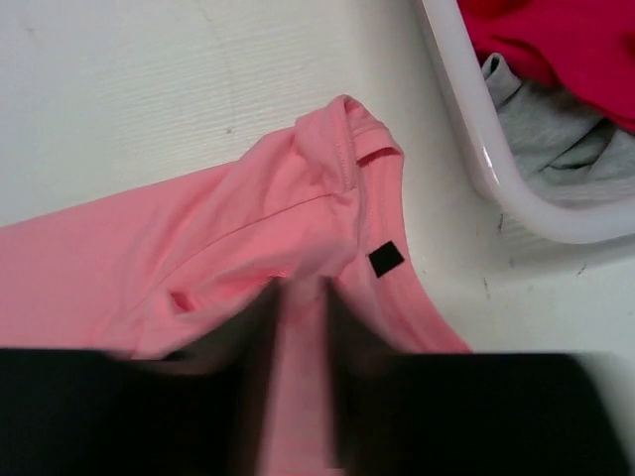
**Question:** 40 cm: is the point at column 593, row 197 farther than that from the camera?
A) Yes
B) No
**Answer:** B

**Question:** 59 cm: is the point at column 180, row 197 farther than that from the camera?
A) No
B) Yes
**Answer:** A

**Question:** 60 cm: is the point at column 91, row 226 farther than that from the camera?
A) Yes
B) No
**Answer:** B

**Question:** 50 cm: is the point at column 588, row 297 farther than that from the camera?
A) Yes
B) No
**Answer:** B

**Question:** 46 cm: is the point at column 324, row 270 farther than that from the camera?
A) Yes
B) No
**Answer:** B

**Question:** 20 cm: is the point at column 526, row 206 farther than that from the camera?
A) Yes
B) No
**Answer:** B

